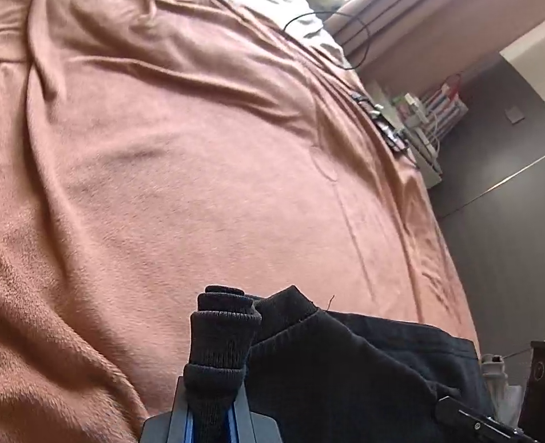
Input: Report the depth value at the spot at (86, 288). Report lengths in millimetres. Use a full sentence.
Output: From the viewpoint of this photo, the spot at (86, 288) is 147 millimetres away.
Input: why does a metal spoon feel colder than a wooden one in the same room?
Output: metal conducts heat away from your hand faster than wood does.
Input: How far into the scene is the spot at (52, 267), counting from the camera (millimetres)? Use a full sentence.
Output: The spot at (52, 267) sits 142 millimetres from the camera.
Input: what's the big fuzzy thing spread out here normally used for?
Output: it's a blanket, used for keeping warm in bed or covering one.
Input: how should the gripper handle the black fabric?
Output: pinch it firmly and lift slowly
Input: Need depth of the brown blanket at (4, 184) from the camera. Report lengths in millimetres. Use a full sentence.
Output: The distance between the lens and the brown blanket at (4, 184) is 148 millimetres.
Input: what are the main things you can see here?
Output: fuzzy blanket, black cloth, thin dark cable, gripper
Input: Looking at this photo, what's the depth of the spot at (30, 408) (millimetres)? Use a full sentence.
Output: The spot at (30, 408) has a depth from the camera of 99 millimetres.
